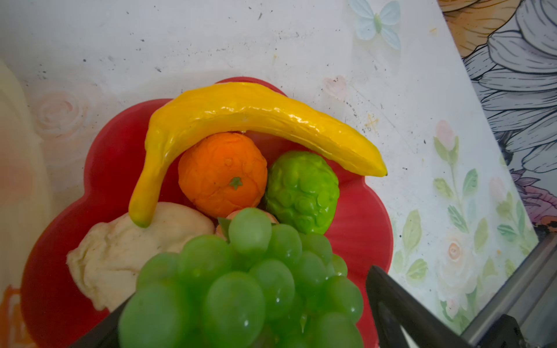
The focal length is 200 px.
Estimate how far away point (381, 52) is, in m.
0.289
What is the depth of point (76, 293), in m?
0.117
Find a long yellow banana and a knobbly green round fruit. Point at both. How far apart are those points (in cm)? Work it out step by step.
Long yellow banana: pixel (231, 106), depth ≈ 13.1 cm
Knobbly green round fruit: pixel (302, 193), depth ≈ 14.3 cm
Difference in the image plane ≈ 7.5 cm
Depth difference = 14.3 - 13.1 = 1.2 cm
Total distance = sqrt(difference in the image plane^2 + depth difference^2) = sqrt(7.5^2 + 1.2^2) = 7.6 cm
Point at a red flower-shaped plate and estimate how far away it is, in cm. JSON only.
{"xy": [61, 315], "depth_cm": 11.0}
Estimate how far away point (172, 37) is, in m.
0.200
